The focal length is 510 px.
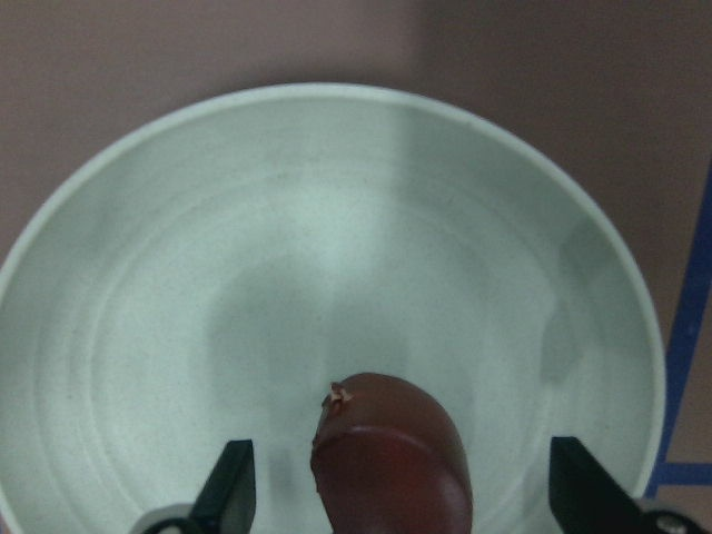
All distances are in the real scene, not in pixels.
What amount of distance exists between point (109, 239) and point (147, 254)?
0.45 inches

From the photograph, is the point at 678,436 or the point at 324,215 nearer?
the point at 324,215

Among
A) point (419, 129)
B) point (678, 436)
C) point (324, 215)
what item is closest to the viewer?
point (419, 129)

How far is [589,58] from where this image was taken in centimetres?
15.1

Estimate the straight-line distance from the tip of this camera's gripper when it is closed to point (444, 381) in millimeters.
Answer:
28

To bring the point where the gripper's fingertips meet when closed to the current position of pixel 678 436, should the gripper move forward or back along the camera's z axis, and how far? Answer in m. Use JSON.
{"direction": "forward", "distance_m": 0.027}

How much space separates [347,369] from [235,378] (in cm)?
3.7

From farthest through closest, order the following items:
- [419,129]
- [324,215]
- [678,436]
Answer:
[678,436], [324,215], [419,129]

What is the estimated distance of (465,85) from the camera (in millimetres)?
152

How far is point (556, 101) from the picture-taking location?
0.154 m

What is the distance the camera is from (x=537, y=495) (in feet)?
0.584

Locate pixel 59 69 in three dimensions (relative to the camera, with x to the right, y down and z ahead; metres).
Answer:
(-0.086, -0.056, 0.146)

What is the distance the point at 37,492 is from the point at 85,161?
0.336 ft

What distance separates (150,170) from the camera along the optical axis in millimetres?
136

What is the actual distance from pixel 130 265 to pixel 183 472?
2.96 inches

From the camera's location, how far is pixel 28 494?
0.511 feet

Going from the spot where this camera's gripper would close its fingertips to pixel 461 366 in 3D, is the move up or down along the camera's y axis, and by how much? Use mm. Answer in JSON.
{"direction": "up", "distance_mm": 25}

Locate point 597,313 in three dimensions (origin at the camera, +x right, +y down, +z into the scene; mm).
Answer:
(71, 14, 154)

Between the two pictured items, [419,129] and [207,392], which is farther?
[207,392]

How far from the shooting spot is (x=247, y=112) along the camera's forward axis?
0.128 meters

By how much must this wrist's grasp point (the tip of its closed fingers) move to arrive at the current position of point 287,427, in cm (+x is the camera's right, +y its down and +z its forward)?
(-3.7, -0.3, 1.5)

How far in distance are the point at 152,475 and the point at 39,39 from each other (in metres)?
0.140

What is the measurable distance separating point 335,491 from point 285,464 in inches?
1.79

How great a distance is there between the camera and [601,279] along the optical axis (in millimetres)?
147

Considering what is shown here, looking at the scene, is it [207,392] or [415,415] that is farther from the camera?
[207,392]

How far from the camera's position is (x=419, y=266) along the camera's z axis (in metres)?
0.162

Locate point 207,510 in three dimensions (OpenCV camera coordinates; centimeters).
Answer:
(-3.3, 5.3, 11.2)
